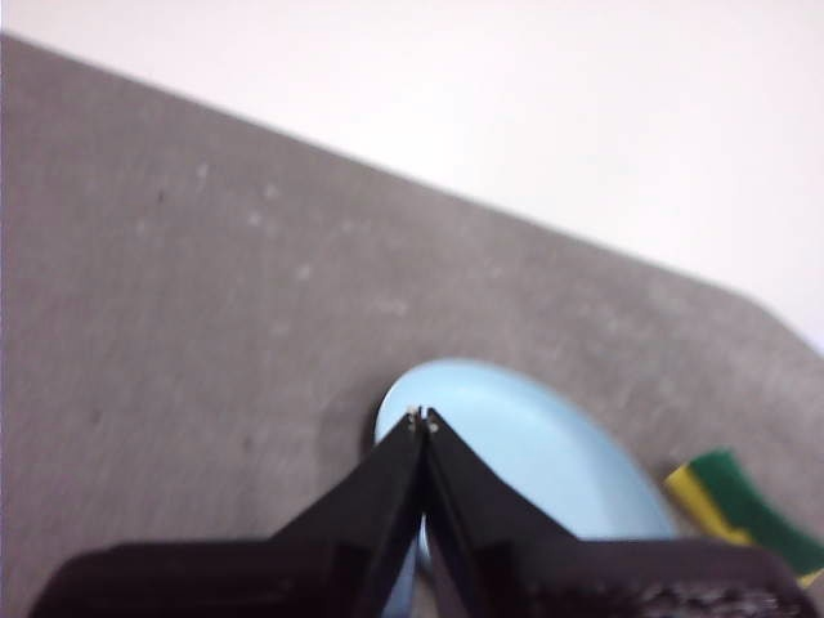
Reaching the plate at <541, 451> means the fingers travel 8.5 centimetres right, 16.8 centimetres down and 23.9 centimetres forward.
Reaching the sponge at <747, 509> means the fingers travel 23.2 centimetres right, 20.8 centimetres down and 22.7 centimetres forward.
